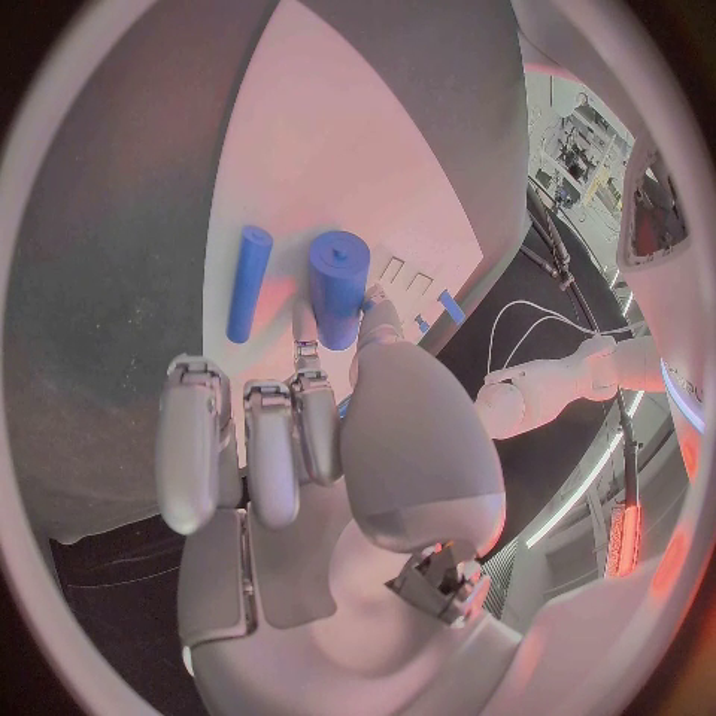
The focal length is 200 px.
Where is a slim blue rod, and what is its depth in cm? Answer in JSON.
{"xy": [248, 281], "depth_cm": 8.2}
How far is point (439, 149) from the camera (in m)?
0.104
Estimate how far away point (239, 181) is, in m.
0.062
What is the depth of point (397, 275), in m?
0.157
